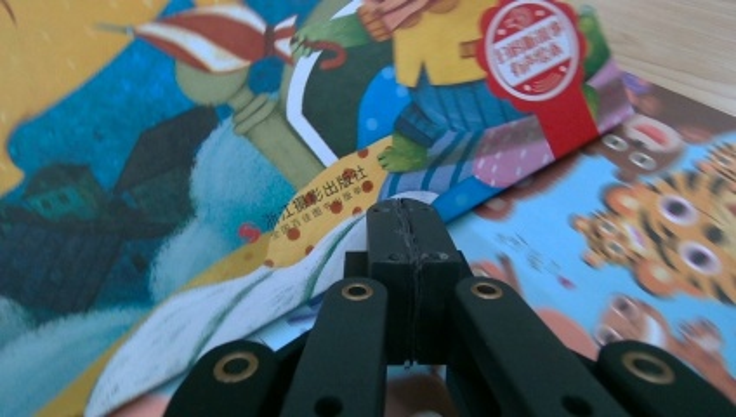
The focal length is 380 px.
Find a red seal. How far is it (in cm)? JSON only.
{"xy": [532, 46], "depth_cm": 12.6}
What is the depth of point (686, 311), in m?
0.093
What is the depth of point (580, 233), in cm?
10.9
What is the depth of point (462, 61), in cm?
12.6
